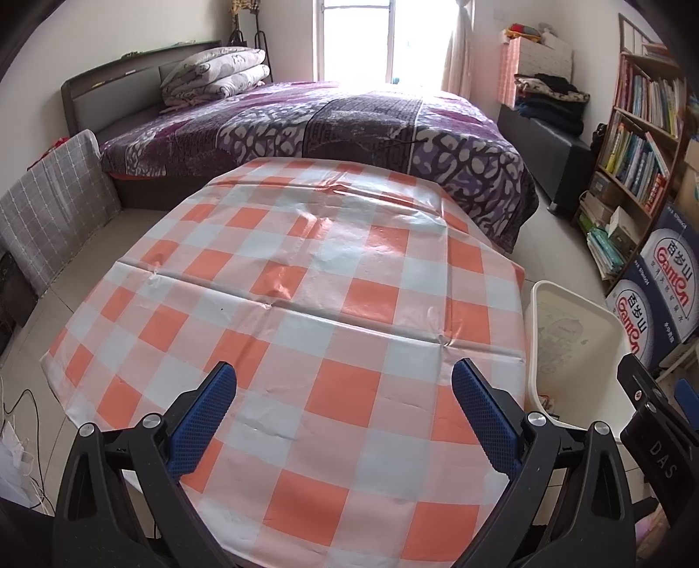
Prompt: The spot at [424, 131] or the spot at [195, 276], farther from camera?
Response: Of the spot at [424, 131] and the spot at [195, 276], the more distant from the viewpoint is the spot at [424, 131].

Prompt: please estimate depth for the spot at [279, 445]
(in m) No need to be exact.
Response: The camera sees the spot at [279, 445] at a depth of 0.19 metres.

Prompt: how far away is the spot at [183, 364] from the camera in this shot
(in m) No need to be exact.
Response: The distance between the lens and the spot at [183, 364] is 0.24 metres.

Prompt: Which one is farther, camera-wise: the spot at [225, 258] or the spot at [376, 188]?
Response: Of the spot at [225, 258] and the spot at [376, 188], the one with the larger depth is the spot at [376, 188].

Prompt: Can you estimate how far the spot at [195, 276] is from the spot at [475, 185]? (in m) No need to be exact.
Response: The estimated distance from the spot at [195, 276] to the spot at [475, 185] is 0.57 metres.

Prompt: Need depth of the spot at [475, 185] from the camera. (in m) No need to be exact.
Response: The depth of the spot at [475, 185] is 0.51 metres.

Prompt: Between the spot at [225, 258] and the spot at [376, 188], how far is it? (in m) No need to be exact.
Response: Straight-line distance, the spot at [376, 188] to the spot at [225, 258]: 0.28 metres.

